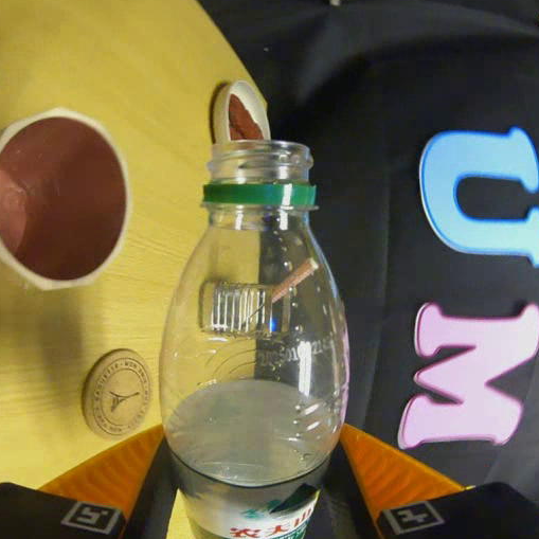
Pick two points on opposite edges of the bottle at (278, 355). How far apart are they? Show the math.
True size: about 5.6 cm
Edge pixels: (161, 355), (347, 355)
Apparent size = 347 - 161 = 186 px
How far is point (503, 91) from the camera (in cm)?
56.3
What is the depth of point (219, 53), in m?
0.528
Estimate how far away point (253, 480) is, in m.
0.093
